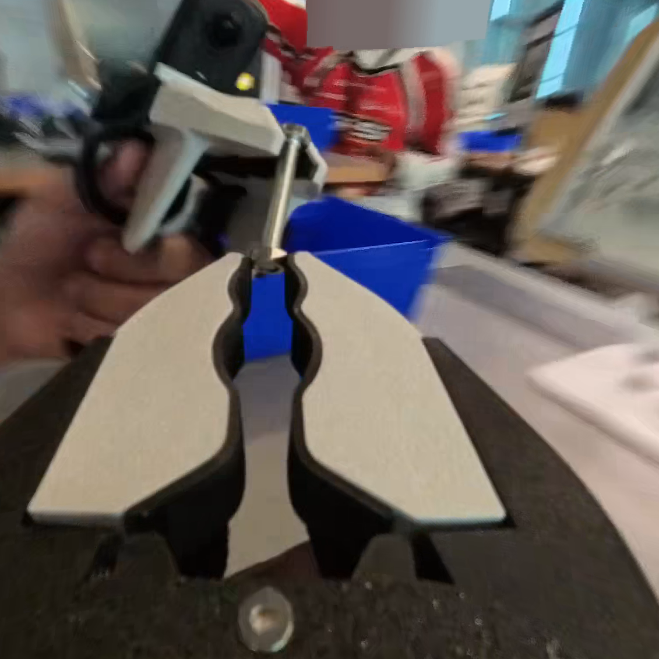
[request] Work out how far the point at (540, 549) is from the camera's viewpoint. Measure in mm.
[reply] ~66 mm
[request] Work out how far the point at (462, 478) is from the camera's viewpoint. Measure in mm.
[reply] ~73 mm
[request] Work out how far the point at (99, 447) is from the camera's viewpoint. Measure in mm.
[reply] ~69 mm
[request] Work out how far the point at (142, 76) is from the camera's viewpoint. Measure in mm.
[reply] ~155 mm
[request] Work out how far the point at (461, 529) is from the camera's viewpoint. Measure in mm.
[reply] ~67 mm
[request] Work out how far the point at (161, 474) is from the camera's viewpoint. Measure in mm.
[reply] ~67 mm
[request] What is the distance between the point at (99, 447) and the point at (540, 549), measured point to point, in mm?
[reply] ~62 mm
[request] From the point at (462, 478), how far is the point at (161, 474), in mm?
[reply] ~44 mm
